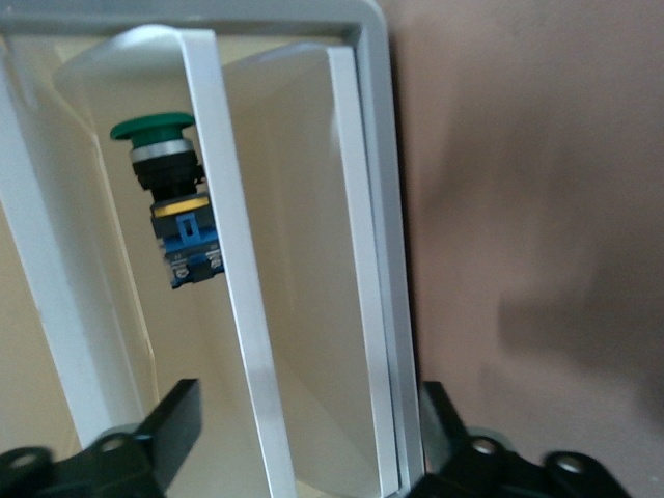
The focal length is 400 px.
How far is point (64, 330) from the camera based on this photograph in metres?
0.147

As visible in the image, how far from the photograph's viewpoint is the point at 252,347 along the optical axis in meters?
0.162

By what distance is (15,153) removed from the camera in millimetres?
132

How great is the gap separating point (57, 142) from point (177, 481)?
0.245 meters

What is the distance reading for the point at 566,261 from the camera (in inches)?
5.10

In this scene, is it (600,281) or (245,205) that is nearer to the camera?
(600,281)

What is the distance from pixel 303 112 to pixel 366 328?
0.415 ft

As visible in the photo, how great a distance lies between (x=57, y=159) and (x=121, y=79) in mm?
46

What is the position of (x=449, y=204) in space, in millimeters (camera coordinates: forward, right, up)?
(175, 50, 21)

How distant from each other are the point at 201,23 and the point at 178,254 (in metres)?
0.099

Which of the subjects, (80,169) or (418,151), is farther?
(80,169)

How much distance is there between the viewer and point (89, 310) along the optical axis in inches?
6.60

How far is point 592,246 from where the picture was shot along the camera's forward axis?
121mm

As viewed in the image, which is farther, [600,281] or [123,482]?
[600,281]

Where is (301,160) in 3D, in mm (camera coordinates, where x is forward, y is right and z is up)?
(252, -21, 58)

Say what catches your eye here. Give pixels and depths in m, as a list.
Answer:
- shallow white drawer (376, 259): 0.207 m

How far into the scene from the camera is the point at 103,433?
15.6cm

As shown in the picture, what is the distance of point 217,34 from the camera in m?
0.162
